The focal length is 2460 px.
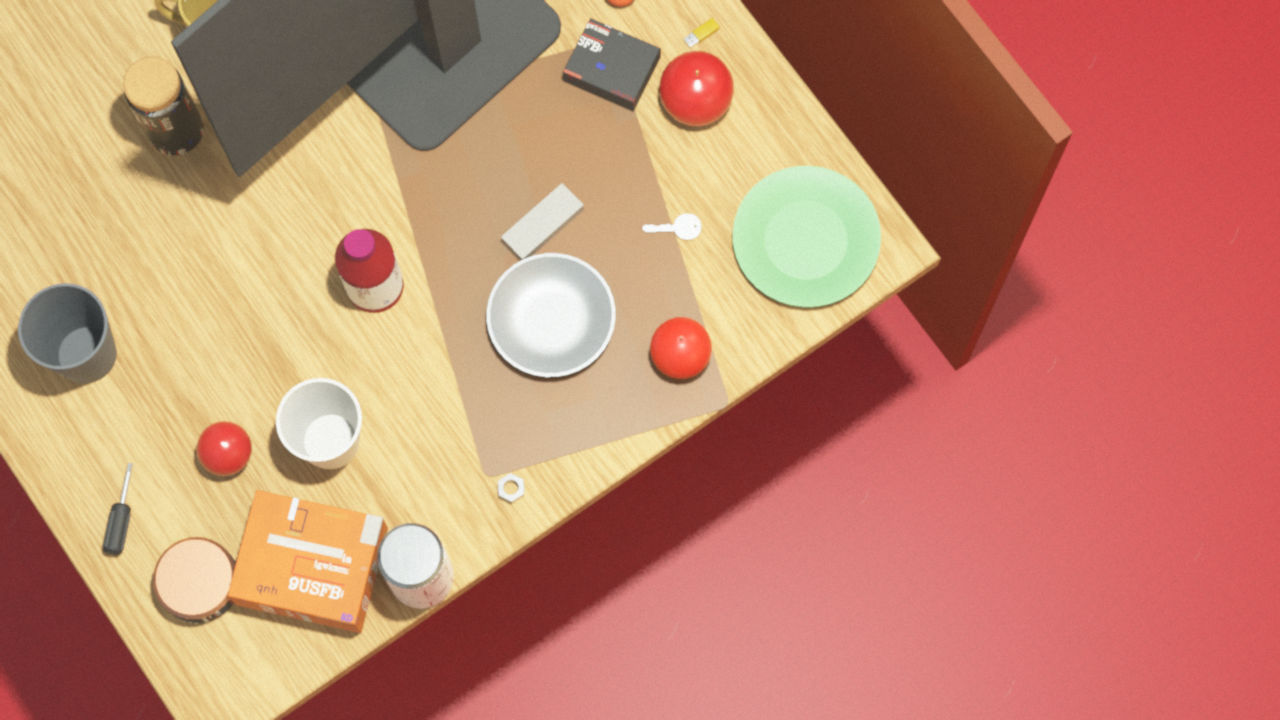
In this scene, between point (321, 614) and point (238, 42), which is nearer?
point (238, 42)

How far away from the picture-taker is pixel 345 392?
98.06 inches

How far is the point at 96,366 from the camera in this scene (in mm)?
2525

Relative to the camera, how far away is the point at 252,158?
250.9cm

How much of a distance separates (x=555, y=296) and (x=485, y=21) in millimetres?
322

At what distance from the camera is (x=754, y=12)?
121.73 inches

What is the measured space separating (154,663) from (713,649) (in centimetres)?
89.6

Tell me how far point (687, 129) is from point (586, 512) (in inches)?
28.98

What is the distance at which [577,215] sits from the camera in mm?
2627

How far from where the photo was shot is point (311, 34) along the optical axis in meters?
2.390

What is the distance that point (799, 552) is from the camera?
3.209m

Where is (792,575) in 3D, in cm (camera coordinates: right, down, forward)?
(19.9, 28.1, 320.1)

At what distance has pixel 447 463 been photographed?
2.559 metres

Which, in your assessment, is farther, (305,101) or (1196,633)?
(1196,633)

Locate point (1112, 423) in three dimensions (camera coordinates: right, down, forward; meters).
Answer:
(0.626, 0.084, 3.252)

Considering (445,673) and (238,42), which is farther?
(445,673)

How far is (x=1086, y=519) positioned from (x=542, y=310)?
3.161 feet
